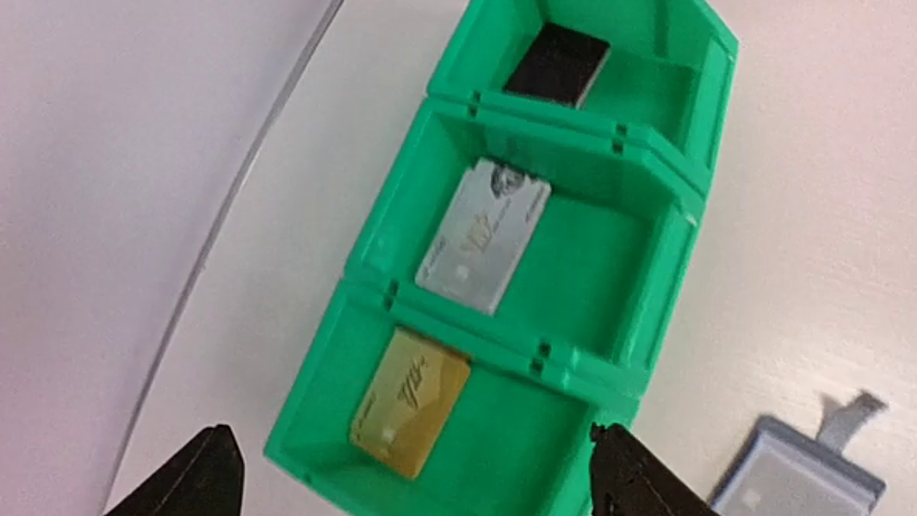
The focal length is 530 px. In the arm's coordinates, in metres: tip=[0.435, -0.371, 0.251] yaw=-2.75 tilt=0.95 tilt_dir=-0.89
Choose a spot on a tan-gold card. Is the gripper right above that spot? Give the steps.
Tan-gold card: at (409, 402)
Where the gripper would land: (557, 433)
Offset right in the image ≈ -0.094 m
Offset up in the image ≈ 0.024 m
Image right, in the arm's axes = (cos(yaw), sin(yaw)) = (cos(-2.75), sin(-2.75)) = (-0.924, -0.382)
Image up, in the arm's axes = (-sin(yaw), cos(yaw)) = (0.382, -0.924)
Move = offset right * image right + offset up * image up = -0.094 * (-0.924, -0.382) + 0.024 * (0.382, -0.924) = (0.096, 0.014) m
Target = tip + move = (0.435, -0.371) + (0.096, 0.014) = (0.531, -0.357) m
Length of the move = sqrt(0.096^2 + 0.014^2) = 0.097 m
Lined up (within 0.02 m)? 0.097 >= 0.02, so no
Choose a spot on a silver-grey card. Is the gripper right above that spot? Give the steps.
Silver-grey card: at (482, 233)
Where the gripper would land: (557, 433)
Offset right in the image ≈ -0.035 m
Offset up in the image ≈ 0.127 m
Image right, in the arm's axes = (cos(yaw), sin(yaw)) = (cos(-2.75), sin(-2.75)) = (-0.924, -0.382)
Image up, in the arm's axes = (-sin(yaw), cos(yaw)) = (0.382, -0.924)
Move = offset right * image right + offset up * image up = -0.035 * (-0.924, -0.382) + 0.127 * (0.382, -0.924) = (0.081, -0.104) m
Target = tip + move = (0.435, -0.371) + (0.081, -0.104) = (0.516, -0.475) m
Length of the move = sqrt(0.081^2 + (-0.104)^2) = 0.132 m
Lined up (within 0.02 m)? 0.132 >= 0.02, so no
